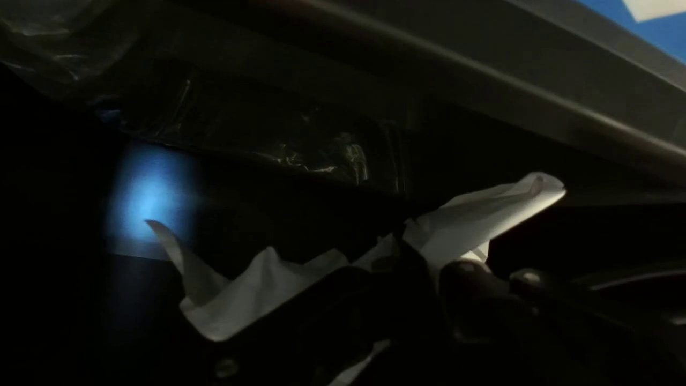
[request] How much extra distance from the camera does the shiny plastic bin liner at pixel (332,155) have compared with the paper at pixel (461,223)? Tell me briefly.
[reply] By about 34.1 centimeters.
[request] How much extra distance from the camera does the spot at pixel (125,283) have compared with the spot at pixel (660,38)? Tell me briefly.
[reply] By about 38.1 centimeters.
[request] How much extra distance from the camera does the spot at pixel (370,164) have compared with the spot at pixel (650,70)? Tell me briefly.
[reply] By about 40.4 centimeters.
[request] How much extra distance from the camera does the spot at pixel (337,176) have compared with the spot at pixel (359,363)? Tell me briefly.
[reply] By about 37.9 centimeters.
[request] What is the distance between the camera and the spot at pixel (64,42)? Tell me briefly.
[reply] Around 18.4 centimeters.
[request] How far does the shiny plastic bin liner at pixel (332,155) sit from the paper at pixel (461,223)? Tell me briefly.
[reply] Close to 35.1 centimeters.
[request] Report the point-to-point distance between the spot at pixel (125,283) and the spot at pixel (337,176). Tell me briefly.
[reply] Close to 29.2 centimeters.
